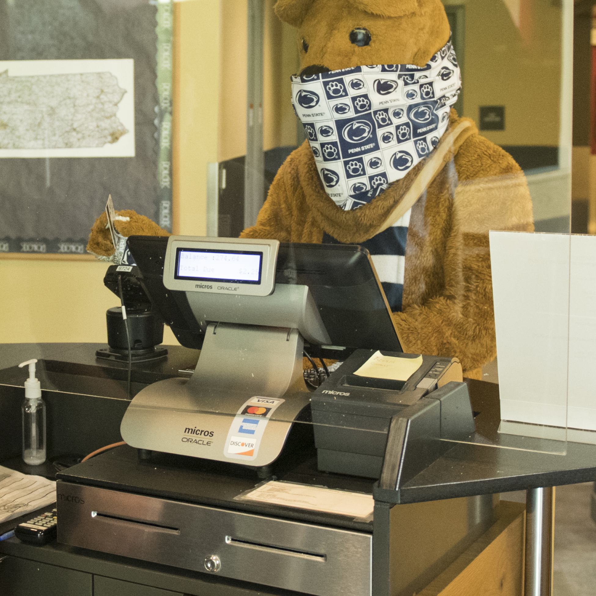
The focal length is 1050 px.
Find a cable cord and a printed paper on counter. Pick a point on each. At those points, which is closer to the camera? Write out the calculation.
Cable cord: pixel (127, 335), depth ≈ 172.6 cm
Printed paper on counter: pixel (313, 498), depth ≈ 139.0 cm
Depths: 139.0 < 172.6
Closer to the camera: printed paper on counter
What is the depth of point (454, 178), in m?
1.58
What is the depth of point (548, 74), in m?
1.49
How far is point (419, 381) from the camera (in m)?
1.41
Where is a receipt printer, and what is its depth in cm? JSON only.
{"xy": [382, 400], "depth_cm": 137.7}
